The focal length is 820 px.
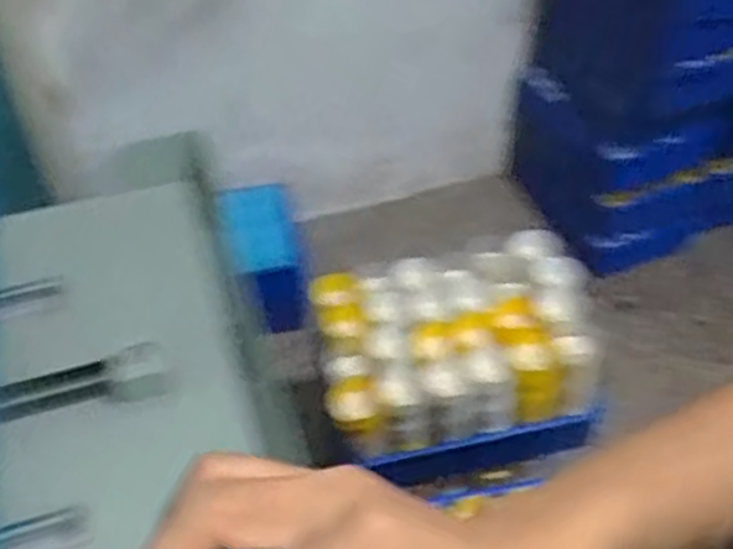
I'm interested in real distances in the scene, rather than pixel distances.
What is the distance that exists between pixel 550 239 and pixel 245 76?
0.895 meters

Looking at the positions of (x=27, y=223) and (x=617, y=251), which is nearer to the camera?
(x=27, y=223)

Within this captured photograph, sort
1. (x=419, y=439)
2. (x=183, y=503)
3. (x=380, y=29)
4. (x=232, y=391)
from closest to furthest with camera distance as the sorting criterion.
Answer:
(x=183, y=503) < (x=232, y=391) < (x=419, y=439) < (x=380, y=29)

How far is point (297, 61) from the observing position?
184.3 centimetres

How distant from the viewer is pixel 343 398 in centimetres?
108.9

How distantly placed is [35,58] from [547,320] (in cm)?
109.5

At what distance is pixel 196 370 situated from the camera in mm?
1011

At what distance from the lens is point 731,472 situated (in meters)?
0.341

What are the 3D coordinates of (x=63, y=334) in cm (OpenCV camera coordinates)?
(-36.9, 7.3, 100.2)

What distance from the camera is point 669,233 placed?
1774 millimetres

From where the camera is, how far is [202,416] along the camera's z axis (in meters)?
0.992

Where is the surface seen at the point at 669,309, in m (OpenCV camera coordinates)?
(0.640, 0.075, 1.717)

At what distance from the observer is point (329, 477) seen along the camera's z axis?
26.1cm

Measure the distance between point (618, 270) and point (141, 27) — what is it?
1138 millimetres

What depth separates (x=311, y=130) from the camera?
201.6cm

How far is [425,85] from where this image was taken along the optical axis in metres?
1.937

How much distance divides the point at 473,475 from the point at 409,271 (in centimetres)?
32.9

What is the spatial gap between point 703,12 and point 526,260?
0.615m

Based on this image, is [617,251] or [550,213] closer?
[617,251]

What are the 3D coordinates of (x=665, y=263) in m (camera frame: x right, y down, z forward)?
(0.650, -0.023, 1.767)

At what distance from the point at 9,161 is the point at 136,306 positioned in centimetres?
70.9

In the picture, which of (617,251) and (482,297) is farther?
(617,251)

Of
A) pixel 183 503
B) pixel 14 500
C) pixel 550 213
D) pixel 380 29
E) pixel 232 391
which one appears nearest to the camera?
pixel 183 503
